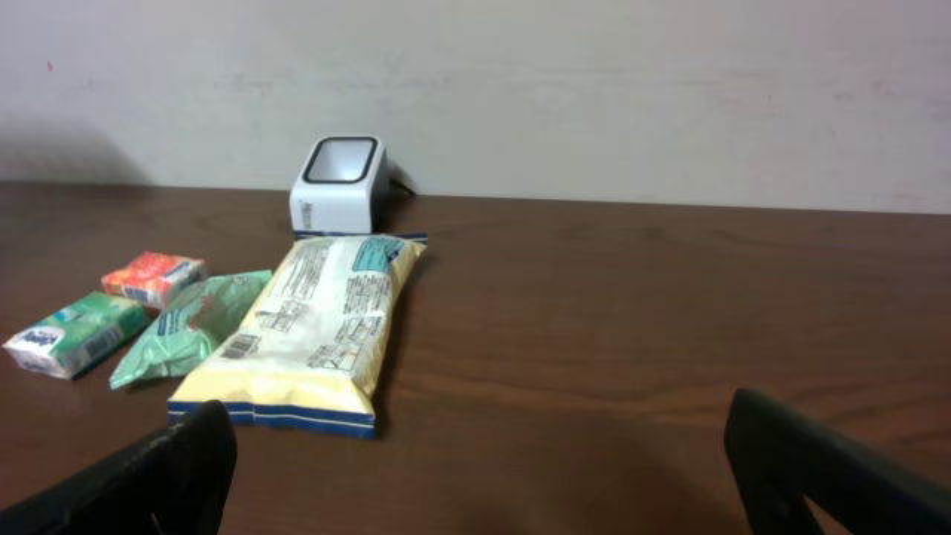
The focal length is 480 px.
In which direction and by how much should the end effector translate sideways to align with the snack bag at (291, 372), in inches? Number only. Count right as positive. -4.5
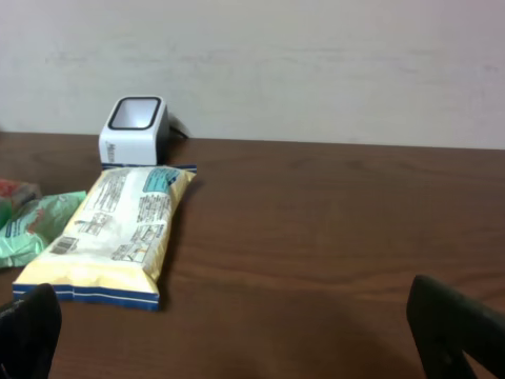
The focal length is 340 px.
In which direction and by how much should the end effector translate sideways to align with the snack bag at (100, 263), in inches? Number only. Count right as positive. -4.4
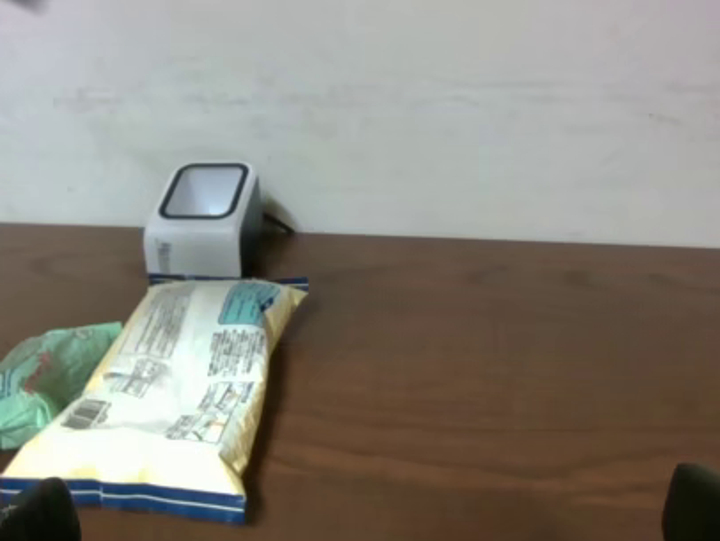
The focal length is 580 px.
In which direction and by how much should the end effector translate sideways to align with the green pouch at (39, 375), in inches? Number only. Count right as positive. -7.8
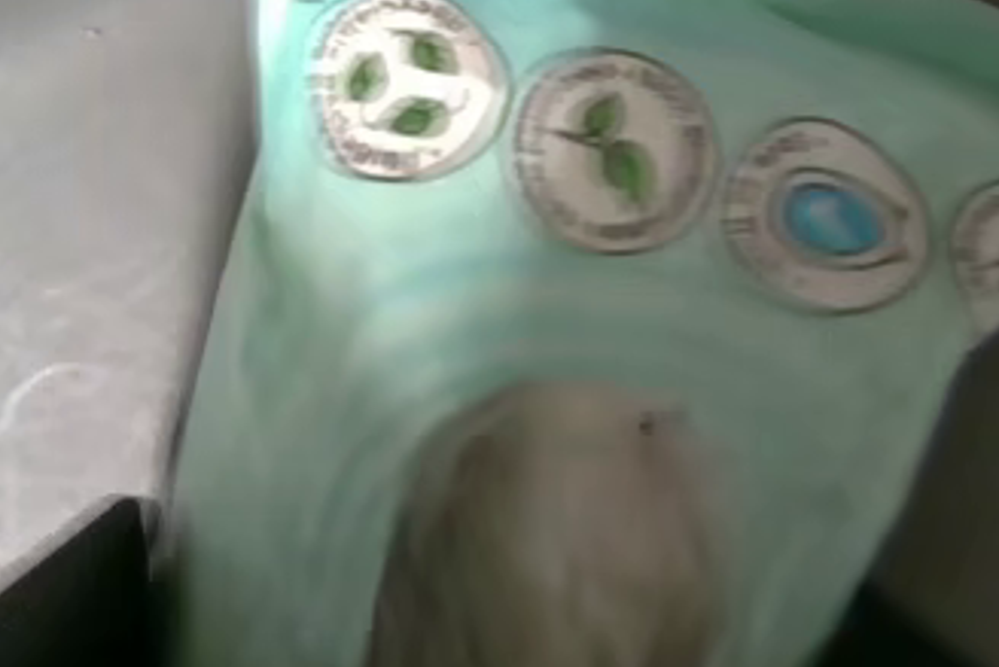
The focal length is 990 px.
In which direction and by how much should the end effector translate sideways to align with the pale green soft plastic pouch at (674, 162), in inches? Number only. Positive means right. 0.8
